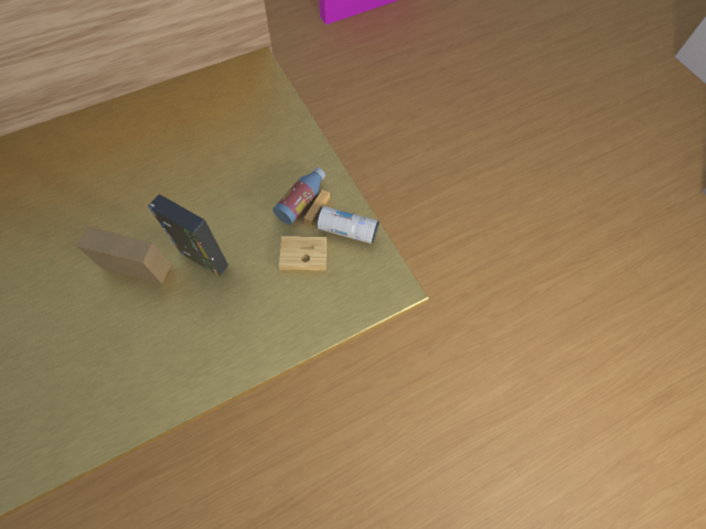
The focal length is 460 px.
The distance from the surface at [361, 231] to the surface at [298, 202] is 158 mm.
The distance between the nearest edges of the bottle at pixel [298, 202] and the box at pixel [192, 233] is 154 mm.
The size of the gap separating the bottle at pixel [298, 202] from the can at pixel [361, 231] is 37 mm.
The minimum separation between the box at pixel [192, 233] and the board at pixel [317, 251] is 112 mm.
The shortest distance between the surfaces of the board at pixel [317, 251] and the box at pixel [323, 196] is 36 mm.
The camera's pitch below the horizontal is 64°.
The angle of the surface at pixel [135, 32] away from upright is 0°.
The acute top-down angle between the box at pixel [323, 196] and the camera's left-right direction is 63°.
